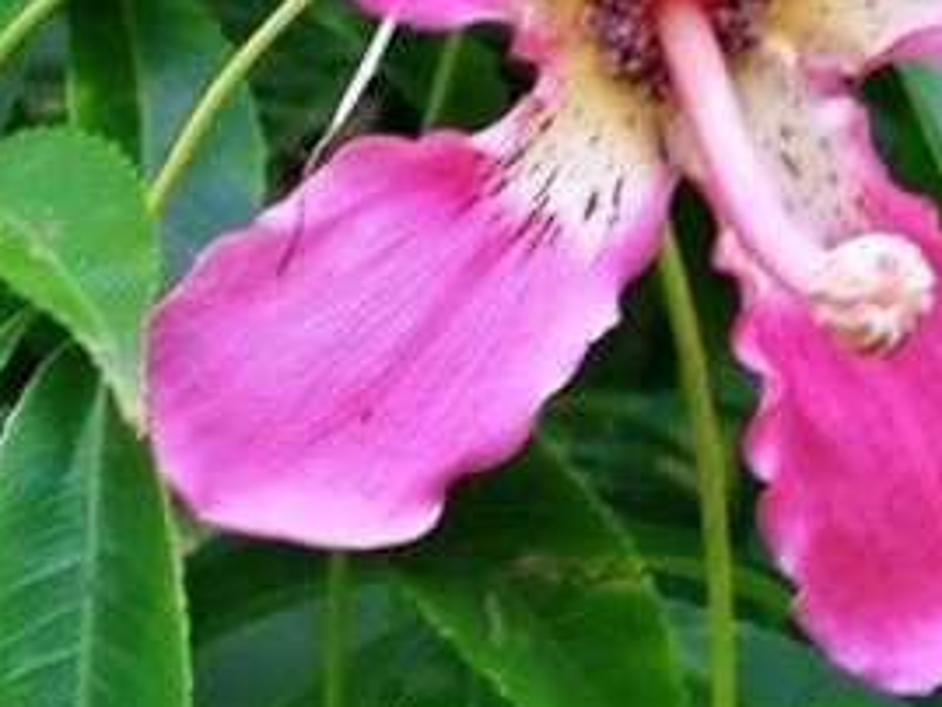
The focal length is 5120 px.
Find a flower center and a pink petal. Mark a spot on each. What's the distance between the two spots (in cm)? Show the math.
Flower center: pixel (765, 204), depth ≈ 54.5 cm
Pink petal: pixel (905, 463), depth ≈ 56.2 cm
Difference across the image ≈ 3.3 cm
Depth difference = 56.2 - 54.5 = 1.7 cm
Total distance = √(difference across the image² + depth difference²) = √(3.3² + 1.7²) = 3.7 cm
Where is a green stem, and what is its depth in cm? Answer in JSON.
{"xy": [712, 572], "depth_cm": 53.2}
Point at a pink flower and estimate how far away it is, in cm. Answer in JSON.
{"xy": [716, 8], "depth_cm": 56.8}
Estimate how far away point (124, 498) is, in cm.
52.3
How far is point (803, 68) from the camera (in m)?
0.571
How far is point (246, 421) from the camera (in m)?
0.531
